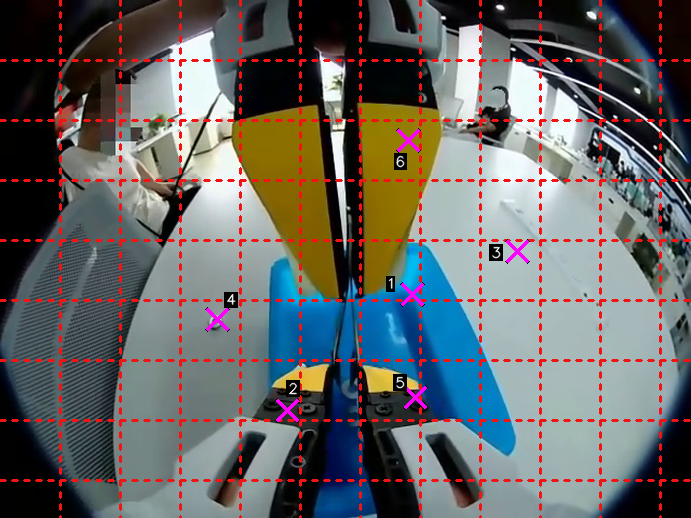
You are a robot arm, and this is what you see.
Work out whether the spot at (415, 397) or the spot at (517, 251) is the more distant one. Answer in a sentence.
I'd go with the spot at (517, 251).
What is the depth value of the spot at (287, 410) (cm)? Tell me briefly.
Depth: 6.5cm.
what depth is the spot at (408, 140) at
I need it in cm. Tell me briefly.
4.5cm or so.
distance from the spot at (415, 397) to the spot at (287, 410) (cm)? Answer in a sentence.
I get 4.7cm.
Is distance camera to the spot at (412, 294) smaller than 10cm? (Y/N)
N
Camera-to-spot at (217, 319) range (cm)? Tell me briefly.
About 18.1cm.
